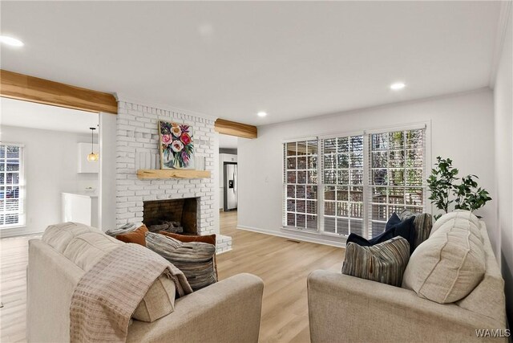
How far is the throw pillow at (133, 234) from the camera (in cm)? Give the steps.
Edges: (115, 236), (145, 236)
True size ≈ 20.4 cm
Size in the image = 145 - 115 = 30 px
Focal length ≈ 270 px
Distance from the camera = focal length * true size / size in the image = 270 * 20.4 / 30 = 183.6 cm
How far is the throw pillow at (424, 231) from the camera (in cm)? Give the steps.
Edges: (418, 214), (418, 246)
True size ≈ 25.4 cm
Size in the image = 246 - 214 = 32 px
Distance from the camera = focal length * true size / size in the image = 270 * 25.4 / 32 = 214.3 cm
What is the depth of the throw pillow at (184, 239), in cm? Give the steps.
Edges: (160, 233), (216, 236)
True size ≈ 35.2 cm
Size in the image = sqrt((216 - 160)^2 + (236 - 233)^2) = 56 px
Distance from the camera = focal length * true size / size in the image = 270 * 35.2 / 56 = 169.7 cm
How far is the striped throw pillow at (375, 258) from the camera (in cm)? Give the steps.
Edges: (342, 261), (408, 261)
True size ≈ 36.8 cm
Size in the image = 408 - 342 = 66 px
Distance from the camera = focal length * true size / size in the image = 270 * 36.8 / 66 = 150.5 cm
